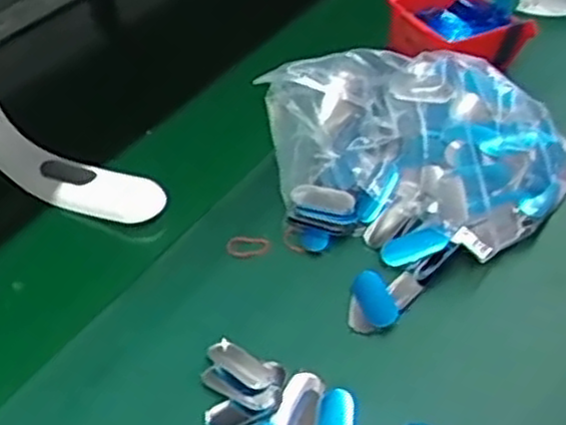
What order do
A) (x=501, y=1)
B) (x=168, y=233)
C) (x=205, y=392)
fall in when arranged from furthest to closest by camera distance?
(x=501, y=1)
(x=168, y=233)
(x=205, y=392)

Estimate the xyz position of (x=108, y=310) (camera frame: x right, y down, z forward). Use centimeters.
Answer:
(-13.7, 7.7, 61.5)

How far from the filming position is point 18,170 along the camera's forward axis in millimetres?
735

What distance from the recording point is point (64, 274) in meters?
0.666

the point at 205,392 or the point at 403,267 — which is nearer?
the point at 205,392

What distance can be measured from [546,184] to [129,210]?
0.376 meters

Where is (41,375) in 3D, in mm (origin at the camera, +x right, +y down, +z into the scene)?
(-176, 118, 569)

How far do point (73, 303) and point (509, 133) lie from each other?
0.408 m

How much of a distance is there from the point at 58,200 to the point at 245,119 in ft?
0.652

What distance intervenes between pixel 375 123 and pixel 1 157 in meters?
0.352

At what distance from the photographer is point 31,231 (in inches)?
26.45

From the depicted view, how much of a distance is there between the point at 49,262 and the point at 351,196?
26.5cm

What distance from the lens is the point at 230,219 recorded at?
2.213 feet

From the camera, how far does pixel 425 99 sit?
2.162 ft

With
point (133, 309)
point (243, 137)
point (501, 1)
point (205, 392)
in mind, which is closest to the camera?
point (205, 392)

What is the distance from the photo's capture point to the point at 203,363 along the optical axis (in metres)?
0.589

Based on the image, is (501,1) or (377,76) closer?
(377,76)

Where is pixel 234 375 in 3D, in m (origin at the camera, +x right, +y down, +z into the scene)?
(-0.035, 0.119, 0.569)

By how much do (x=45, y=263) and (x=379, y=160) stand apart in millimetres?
300

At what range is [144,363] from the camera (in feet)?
1.910

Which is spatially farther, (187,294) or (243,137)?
(243,137)

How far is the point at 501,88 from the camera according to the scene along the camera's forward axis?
2.238 feet

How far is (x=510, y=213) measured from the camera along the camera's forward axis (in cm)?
66.8
